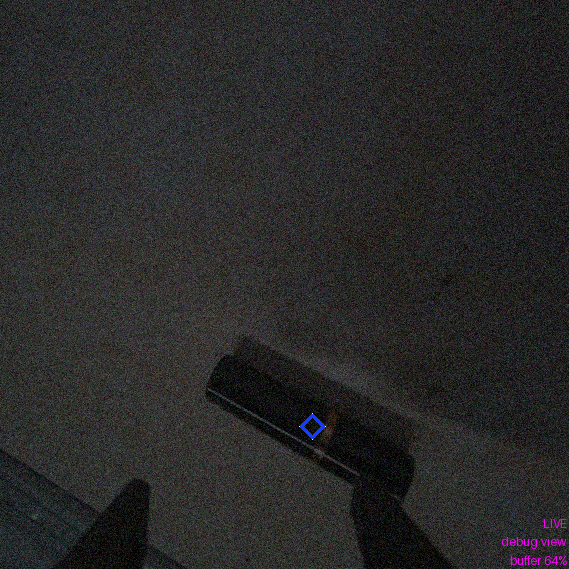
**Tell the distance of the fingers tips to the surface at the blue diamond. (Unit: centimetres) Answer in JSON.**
{"answer_cm": 3.3}

